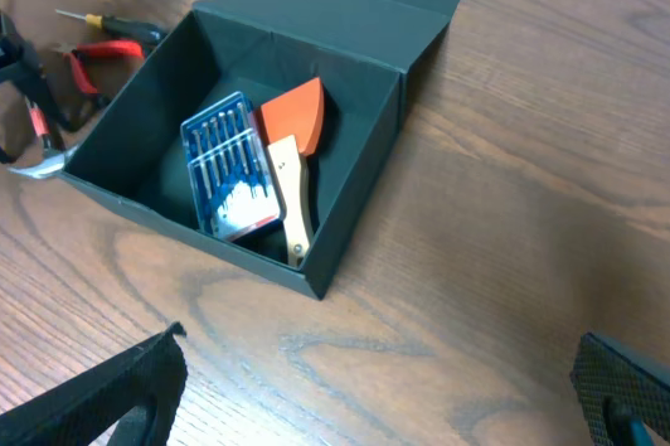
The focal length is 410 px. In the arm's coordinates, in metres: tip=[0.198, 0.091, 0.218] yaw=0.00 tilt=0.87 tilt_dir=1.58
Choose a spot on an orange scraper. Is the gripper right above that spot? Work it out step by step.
Orange scraper: pixel (294, 111)
Spot straight below the gripper: (376, 398)
Offset right in the image ~ -0.076 m
Offset up in the image ~ 0.233 m
Image right, in the arm's axes = (cos(yaw), sin(yaw)) = (cos(0.00), sin(0.00)) = (1.000, 0.000)
Image up, in the arm's axes = (-sin(yaw), cos(yaw)) = (0.000, 1.000)
Move = offset right * image right + offset up * image up = -0.076 * (1.000, 0.000) + 0.233 * (0.000, 1.000) = (-0.076, 0.233) m
Target = tip + move = (0.198, 0.091) + (-0.076, 0.233) = (0.122, 0.324) m
Distance to move = sqrt((-0.076)**2 + 0.233**2) = 0.245 m
Lined up (within 0.02 m)? 0.245 >= 0.02, so no
